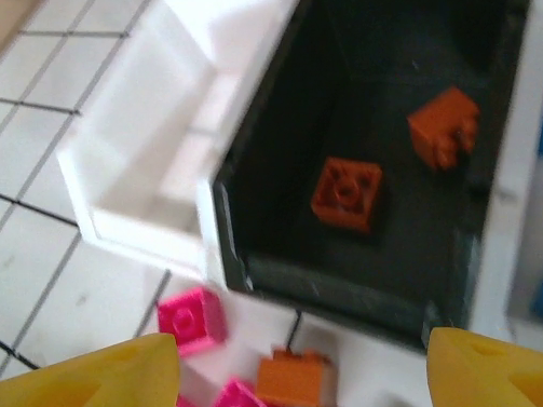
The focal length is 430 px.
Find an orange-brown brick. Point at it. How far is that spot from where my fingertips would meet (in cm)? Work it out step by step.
Where the fingertips would meet: at (300, 354), depth ≈ 9.3 cm
Orange-brown brick: at (299, 381), depth ≈ 19.4 cm
Ahead = object depth − fingertip depth = 19.4 − 9.3 = 10.1 cm
Right of the fingertips ≈ 0.2 cm
Down from the fingertips ≈ 5.0 cm
Distance = √(ahead² + right² + down²) = √(10.1² + 0.2² + 5.0²) = 11.3 cm
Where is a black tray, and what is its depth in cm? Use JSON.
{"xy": [371, 45], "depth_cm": 26.5}
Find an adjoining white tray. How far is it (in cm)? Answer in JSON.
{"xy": [155, 127], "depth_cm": 31.3}
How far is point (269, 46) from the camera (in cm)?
23.2
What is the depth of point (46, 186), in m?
0.38
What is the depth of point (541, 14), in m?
0.18
